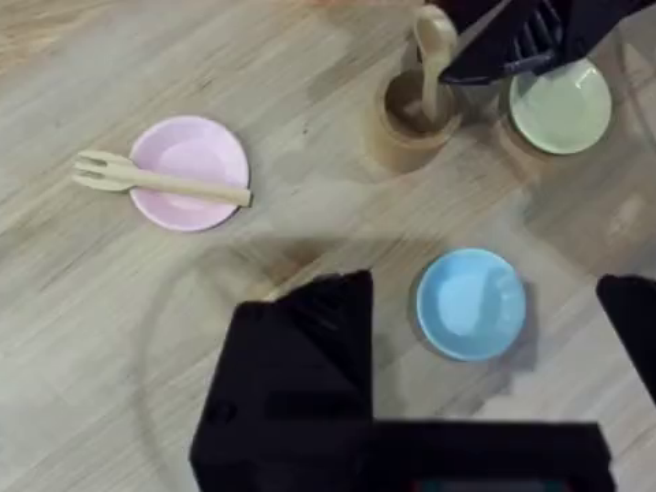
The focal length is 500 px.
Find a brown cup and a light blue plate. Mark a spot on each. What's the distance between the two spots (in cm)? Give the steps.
Brown cup: at (403, 149), depth ≈ 31.5 cm
Light blue plate: at (470, 302), depth ≈ 35.8 cm
Difference across the image ≈ 11.3 cm
Depth difference = 35.8 - 31.5 = 4.3 cm
Total distance = sqrt(difference across the image^2 + depth difference^2) = sqrt(11.3^2 + 4.3^2) = 12.1 cm
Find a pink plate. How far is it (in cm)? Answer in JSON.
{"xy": [189, 148], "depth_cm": 34.2}
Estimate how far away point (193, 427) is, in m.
0.332
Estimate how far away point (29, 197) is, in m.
0.332
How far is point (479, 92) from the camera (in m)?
0.378
